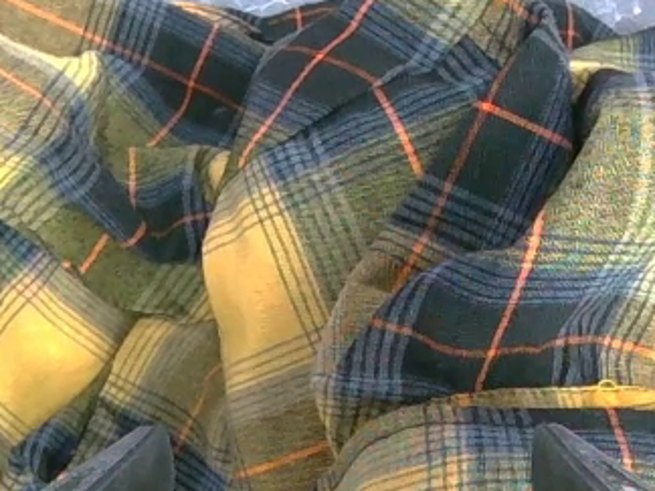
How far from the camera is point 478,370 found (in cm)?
19.4

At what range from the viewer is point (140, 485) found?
0.124 metres

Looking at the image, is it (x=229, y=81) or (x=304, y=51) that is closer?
(x=304, y=51)

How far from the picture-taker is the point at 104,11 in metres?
0.329

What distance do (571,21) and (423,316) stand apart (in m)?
0.254

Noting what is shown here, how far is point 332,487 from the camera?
0.201m

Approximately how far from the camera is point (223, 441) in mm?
275

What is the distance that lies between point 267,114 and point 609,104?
99 millimetres

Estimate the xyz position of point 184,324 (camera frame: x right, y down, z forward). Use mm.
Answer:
(-52, 29, 291)

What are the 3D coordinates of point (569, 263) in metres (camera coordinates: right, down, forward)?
(0.056, 0.004, 0.182)

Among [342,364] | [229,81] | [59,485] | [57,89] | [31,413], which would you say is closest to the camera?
[59,485]

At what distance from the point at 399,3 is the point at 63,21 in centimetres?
15.1

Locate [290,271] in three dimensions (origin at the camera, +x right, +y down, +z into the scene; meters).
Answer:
(-0.011, 0.008, 0.230)

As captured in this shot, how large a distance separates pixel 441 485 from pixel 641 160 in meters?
0.087

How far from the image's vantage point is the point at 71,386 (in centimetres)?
29.3

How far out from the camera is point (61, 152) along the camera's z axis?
0.248 metres

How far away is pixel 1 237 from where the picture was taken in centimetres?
28.7

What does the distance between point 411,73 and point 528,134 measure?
4.4cm

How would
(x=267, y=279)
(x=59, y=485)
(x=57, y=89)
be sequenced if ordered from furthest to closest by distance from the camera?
(x=57, y=89)
(x=267, y=279)
(x=59, y=485)

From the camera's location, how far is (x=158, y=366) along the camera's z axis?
0.290m

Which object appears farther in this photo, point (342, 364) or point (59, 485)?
point (342, 364)

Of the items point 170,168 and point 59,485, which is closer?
point 59,485

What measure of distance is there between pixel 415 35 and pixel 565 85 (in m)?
0.049
